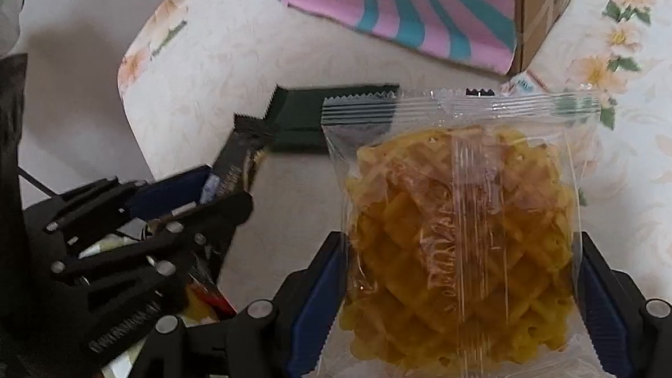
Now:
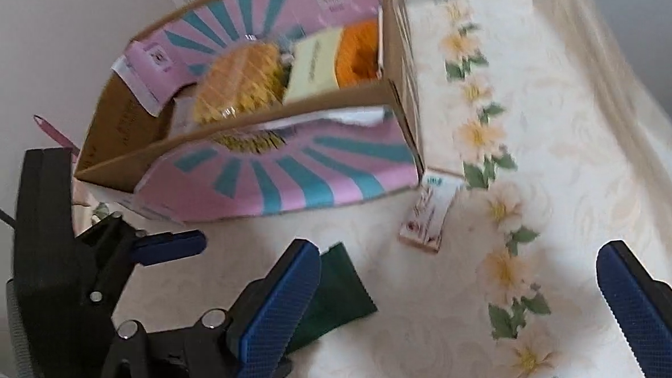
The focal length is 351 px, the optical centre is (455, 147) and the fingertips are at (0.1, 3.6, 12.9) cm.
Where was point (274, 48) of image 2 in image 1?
out of view
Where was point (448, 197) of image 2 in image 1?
[526, 106]
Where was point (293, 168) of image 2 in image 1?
out of view
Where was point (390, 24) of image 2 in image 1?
out of view
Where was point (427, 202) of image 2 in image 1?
[502, 96]
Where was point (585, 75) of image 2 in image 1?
out of view
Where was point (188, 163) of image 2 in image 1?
out of view
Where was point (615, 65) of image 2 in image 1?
out of view
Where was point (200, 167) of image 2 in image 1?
out of view
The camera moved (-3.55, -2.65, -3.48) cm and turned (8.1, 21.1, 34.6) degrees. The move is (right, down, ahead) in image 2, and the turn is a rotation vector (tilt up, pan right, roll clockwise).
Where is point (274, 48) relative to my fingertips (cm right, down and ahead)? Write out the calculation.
Match in image 1: out of view, so can't triangulate
Depth ≈ 26.9 cm
Right of the camera ≈ -15.9 cm
Down from the camera ≈ -8.7 cm
From the fingertips = (right, down, depth) - fingertips = (-15.9, -8.7, 26.9) - (0.1, 3.6, 12.9) = (-16.0, -12.3, 14.0) cm
Would closing now pinch that exact spot? no
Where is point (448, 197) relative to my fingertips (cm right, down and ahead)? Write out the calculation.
Match in image 1: (526, 106)
Lens distortion: small
With the camera's turn undone = (526, 106) rotated by (-8.1, -21.1, -34.6) degrees = (382, 159)
Parallax in x = 382 - 448 = -66 px
Pixels from centre = 382 - 455 = -73 px
Depth = (focal length * move right - pixels from centre * move ahead) / parallax = (351 * (-3.55) - (-73) * (-3.48)) / (-66) = (-1246.05 - 254.04) / (-66) = -1500.09 / (-66) = 22.7 cm
Right of the camera = (x - centre x) * depth / focal length = (448 - 455) * 22.7 / 351 = -0.5 cm
Down from the camera = (y - centre y) * depth / focal length = (197 - 147) * 22.7 / 351 = 3.2 cm
From the fingertips = (right, down, depth) - fingertips = (-0.5, 3.2, 22.7) - (0.1, 3.6, 12.9) = (-0.6, -0.4, 9.8) cm
Would closing now pinch that exact spot? no
